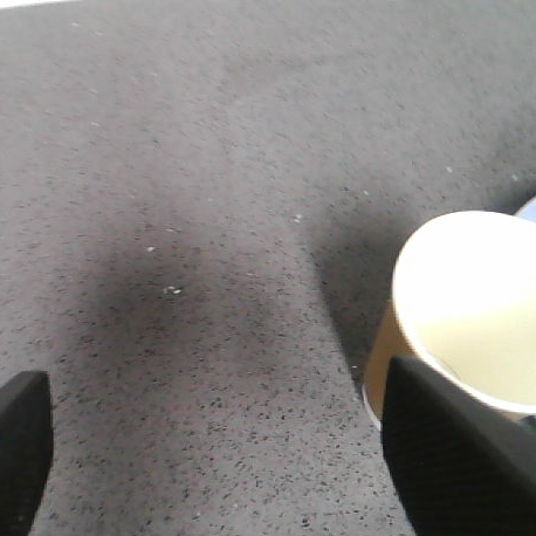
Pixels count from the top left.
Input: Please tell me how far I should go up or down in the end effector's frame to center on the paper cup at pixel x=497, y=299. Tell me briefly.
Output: It's 47 millimeters down in the gripper's frame.
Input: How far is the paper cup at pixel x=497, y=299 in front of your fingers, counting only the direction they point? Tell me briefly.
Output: 144 millimeters ahead.
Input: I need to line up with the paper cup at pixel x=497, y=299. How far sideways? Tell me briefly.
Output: Best guess: 134 millimeters right.
